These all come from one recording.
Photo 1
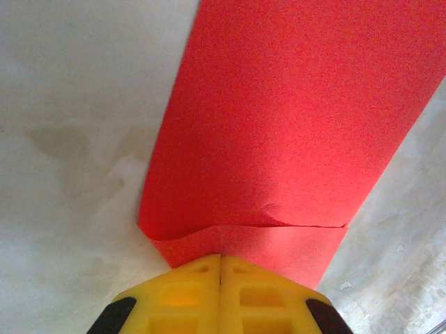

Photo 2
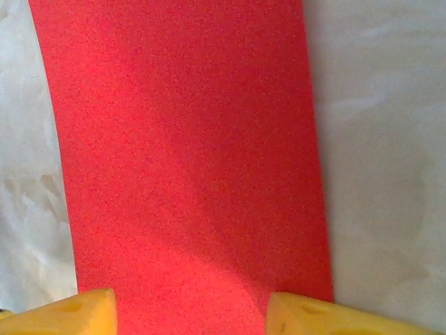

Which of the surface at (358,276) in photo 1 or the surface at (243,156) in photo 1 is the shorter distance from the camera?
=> surface at (243,156) in photo 1
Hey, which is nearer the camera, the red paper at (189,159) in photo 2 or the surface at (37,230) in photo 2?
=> red paper at (189,159) in photo 2
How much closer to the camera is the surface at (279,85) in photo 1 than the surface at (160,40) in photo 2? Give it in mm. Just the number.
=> 21
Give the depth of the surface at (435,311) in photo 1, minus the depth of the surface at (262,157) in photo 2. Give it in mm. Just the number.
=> 284
